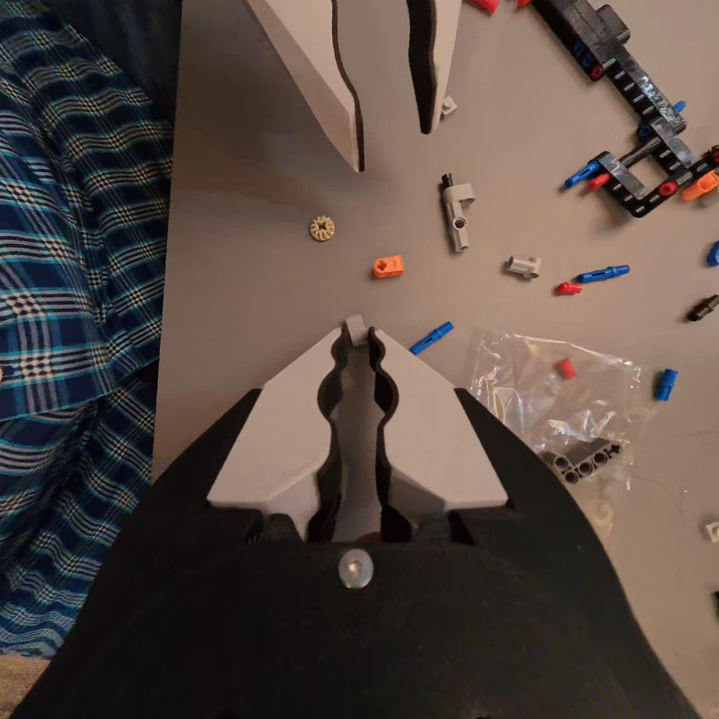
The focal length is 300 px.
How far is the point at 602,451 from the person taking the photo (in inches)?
5.57

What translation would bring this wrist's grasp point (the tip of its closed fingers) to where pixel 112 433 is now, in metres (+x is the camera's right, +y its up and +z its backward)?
(-0.142, -0.057, -0.020)

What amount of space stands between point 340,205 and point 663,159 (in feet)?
0.56

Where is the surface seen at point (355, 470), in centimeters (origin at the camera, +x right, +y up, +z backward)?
(-0.2, -5.6, -15.2)

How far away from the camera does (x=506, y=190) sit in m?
0.16

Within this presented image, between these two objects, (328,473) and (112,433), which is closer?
(328,473)

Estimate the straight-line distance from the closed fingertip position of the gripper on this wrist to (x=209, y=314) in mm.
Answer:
79

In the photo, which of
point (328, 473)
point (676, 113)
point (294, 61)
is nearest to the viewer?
point (328, 473)

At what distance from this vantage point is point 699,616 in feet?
0.48

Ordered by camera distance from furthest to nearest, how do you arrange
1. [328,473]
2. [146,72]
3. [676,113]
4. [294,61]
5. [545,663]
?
[146,72], [676,113], [294,61], [328,473], [545,663]

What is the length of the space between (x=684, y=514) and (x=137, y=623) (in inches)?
8.78

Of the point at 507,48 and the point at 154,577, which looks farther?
the point at 507,48

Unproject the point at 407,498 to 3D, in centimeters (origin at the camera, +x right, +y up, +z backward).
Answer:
(1.1, -3.3, -7.0)

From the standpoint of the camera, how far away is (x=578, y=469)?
0.466 feet

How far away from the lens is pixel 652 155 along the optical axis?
0.527ft

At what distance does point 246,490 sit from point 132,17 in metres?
0.29

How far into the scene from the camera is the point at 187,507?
62 mm

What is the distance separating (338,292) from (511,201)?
0.10 metres

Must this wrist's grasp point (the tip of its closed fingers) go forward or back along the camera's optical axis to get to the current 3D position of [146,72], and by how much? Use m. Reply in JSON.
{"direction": "forward", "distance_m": 0.033}

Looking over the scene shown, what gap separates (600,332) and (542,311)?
0.03m

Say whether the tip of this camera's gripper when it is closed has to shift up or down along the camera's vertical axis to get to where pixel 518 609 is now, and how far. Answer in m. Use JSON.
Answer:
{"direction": "down", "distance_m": 0.052}

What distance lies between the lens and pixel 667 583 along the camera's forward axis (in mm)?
147

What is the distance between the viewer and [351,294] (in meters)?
0.16

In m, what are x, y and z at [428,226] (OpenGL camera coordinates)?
(0.037, 0.070, -0.160)

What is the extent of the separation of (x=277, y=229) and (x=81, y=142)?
118 millimetres

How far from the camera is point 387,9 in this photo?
167 millimetres
